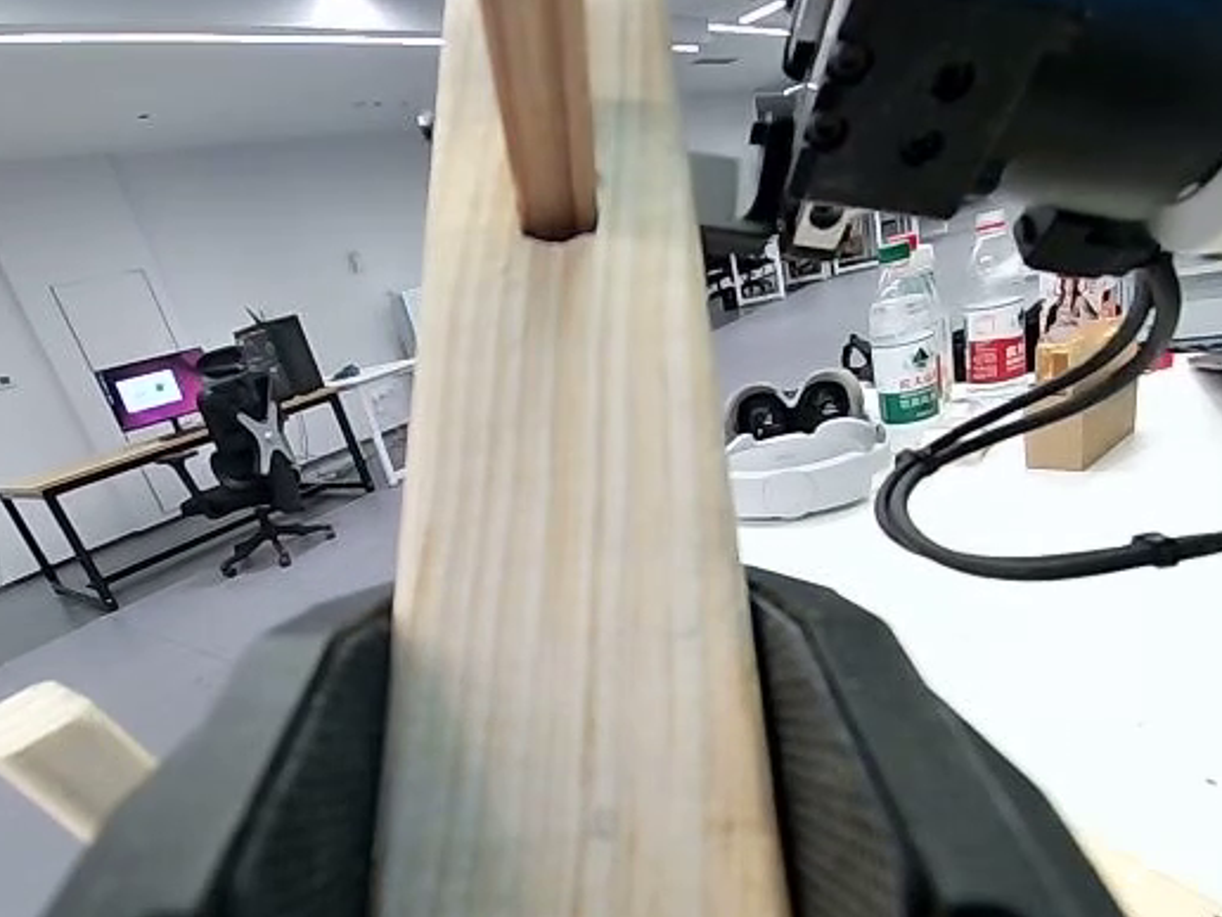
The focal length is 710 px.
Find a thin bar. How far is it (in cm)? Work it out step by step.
Position in the image: (531, 91)
Opposite edges: (498, 102), (590, 95)
Size in pixels = sqrt((590 - 498)^2 + (102 - 95)^2) = 92 px
Actual size ≈ 1.1 cm
Distance = focal length * actual size / size in pixels = 710 * 1.1 / 92 = 8.5 cm
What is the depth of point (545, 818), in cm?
7.4
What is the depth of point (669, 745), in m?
0.08
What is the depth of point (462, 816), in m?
0.07
